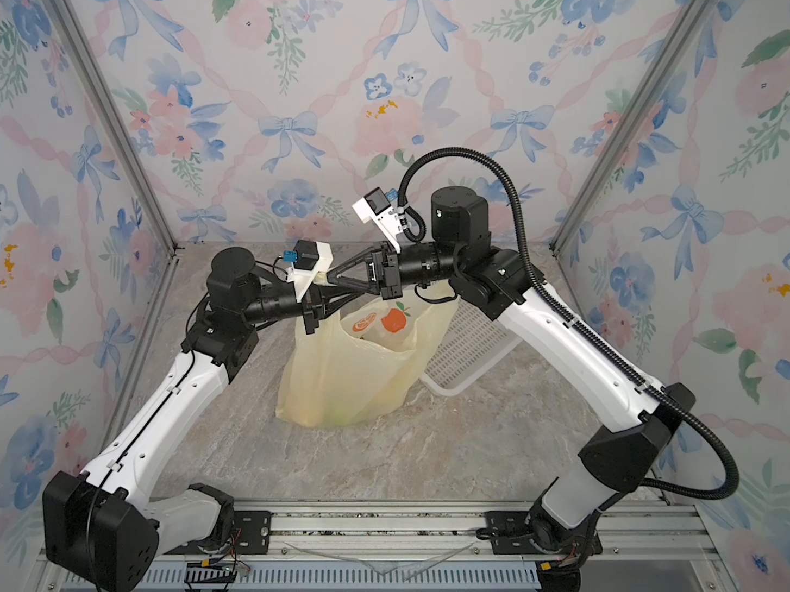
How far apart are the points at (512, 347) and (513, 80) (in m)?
0.594
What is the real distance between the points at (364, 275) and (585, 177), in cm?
64.8
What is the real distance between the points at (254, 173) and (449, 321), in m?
0.662
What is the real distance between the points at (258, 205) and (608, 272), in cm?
95.9
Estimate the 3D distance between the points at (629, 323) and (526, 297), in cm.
67.9
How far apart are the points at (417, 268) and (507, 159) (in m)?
0.670
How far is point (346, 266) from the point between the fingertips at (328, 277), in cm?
3.3
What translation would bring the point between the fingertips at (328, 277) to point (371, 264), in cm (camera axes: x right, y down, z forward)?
6.1, -1.7, -2.8
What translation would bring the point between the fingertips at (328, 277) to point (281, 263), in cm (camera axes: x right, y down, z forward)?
-6.2, -1.8, -4.7
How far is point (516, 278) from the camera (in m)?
0.500
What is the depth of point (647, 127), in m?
0.917
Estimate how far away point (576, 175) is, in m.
1.088
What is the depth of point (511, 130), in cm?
99.4
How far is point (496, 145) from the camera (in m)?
1.026
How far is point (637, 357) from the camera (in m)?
0.943
